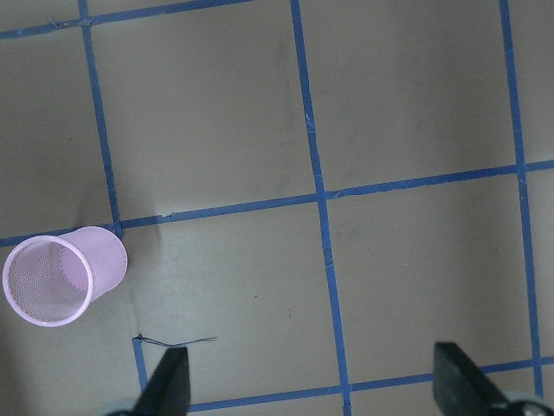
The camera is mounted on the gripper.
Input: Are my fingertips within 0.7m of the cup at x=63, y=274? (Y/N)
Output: Y
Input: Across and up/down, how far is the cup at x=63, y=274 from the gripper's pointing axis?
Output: 0.258m left, then 0.046m down
